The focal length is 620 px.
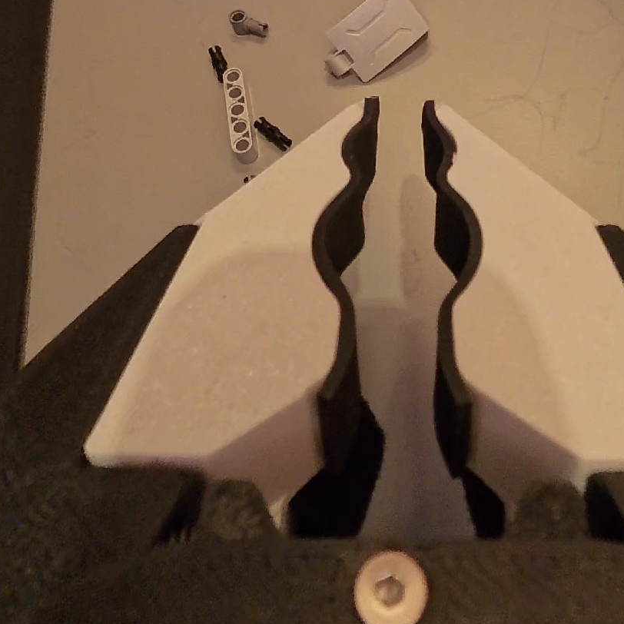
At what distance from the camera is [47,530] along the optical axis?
6.7cm

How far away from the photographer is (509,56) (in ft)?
0.706

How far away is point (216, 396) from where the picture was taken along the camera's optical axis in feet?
0.247

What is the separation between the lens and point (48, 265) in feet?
0.746

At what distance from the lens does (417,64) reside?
222 mm

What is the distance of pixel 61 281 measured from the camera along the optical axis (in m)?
0.224

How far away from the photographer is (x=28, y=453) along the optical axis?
73mm

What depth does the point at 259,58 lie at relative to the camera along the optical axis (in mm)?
238

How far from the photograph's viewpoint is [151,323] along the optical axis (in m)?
0.084

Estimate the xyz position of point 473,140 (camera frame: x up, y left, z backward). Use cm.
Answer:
(3.2, -3.0, -10.9)
